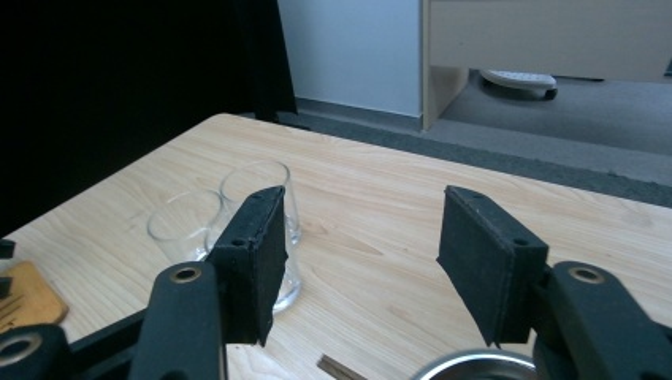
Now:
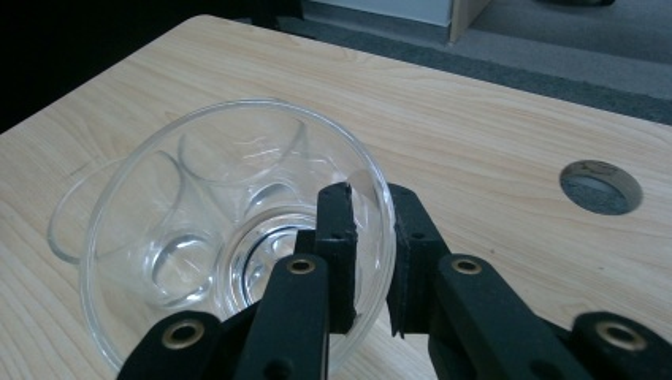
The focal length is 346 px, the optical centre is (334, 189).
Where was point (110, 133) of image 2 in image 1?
[157, 192]
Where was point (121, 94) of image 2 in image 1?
[164, 167]
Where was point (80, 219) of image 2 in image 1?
[138, 244]
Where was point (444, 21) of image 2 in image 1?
[417, 113]
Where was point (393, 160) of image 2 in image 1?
[350, 202]
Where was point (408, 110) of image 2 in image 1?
[361, 172]
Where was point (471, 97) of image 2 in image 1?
[403, 163]
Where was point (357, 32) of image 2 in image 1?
[345, 123]
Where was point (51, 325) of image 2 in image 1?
[124, 305]
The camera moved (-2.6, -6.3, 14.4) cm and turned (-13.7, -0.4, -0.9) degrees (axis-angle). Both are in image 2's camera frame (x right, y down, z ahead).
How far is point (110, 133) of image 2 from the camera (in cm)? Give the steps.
Match in image 1: (157, 192)
Lens distortion: small
With the camera's turn undone = (157, 192) rotated by (13.7, 0.4, 0.9) degrees = (156, 105)
Parallax in x = 156 - 110 = 46 px
Pixels from centre = 156 - 334 = -178 px
Depth = (focal length * move right - pixels from centre * move ahead) / parallax = (346 * (-2.6) - (-178) * 14.4) / 46 = (-899.6 - (-2563.2)) / 46 = 1663.6 / 46 = 36.2 cm
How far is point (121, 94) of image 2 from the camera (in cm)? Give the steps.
Match in image 1: (164, 167)
Lens distortion: small
With the camera's turn undone = (164, 167) rotated by (13.7, 0.4, 0.9) degrees = (160, 78)
Parallax in x = 160 - 121 = 39 px
Pixels from centre = 160 - 334 = -174 px
Depth = (focal length * move right - pixels from centre * move ahead) / parallax = (346 * (-2.6) - (-174) * 14.4) / 39 = (-899.6 - (-2505.6)) / 39 = 1606 / 39 = 41.2 cm
